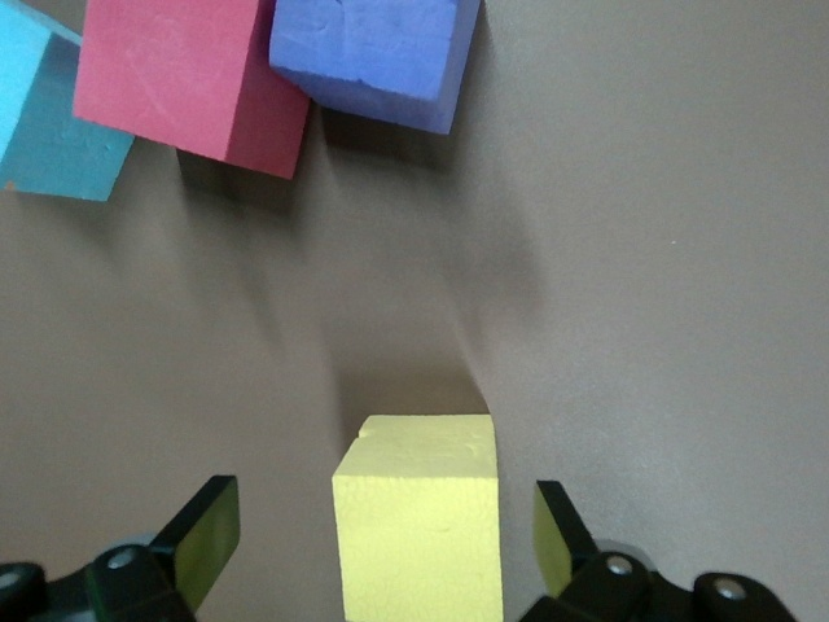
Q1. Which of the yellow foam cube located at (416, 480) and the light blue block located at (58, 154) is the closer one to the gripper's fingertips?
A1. The yellow foam cube

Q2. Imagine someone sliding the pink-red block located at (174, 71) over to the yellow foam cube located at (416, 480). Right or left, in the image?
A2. Right

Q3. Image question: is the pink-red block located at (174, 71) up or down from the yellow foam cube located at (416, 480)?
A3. Up

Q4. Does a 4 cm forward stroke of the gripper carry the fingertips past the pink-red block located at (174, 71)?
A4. Yes

